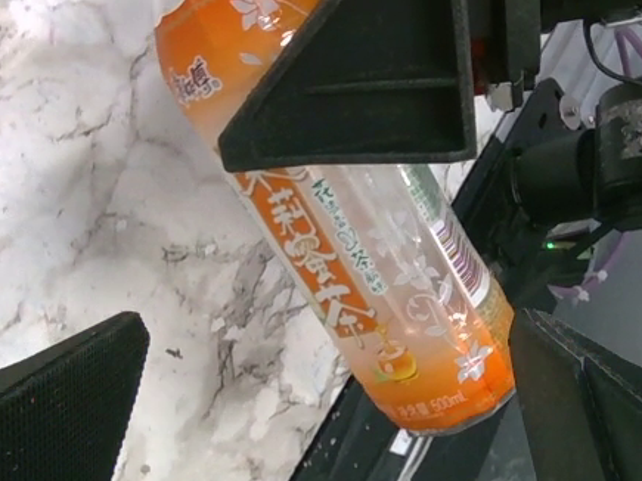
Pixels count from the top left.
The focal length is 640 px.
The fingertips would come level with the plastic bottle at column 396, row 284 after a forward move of 4.8 cm.
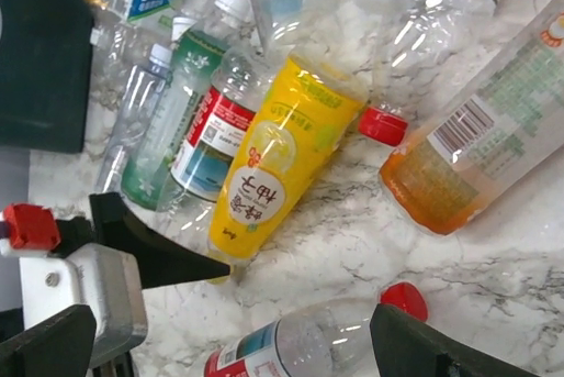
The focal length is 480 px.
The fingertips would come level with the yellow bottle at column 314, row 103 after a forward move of 21.0 cm.
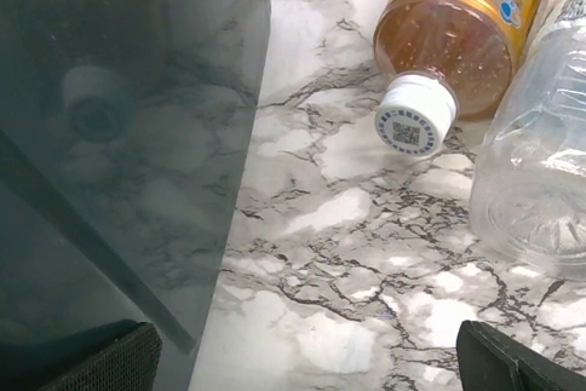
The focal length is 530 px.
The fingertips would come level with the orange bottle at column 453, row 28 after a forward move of 12.5 cm.
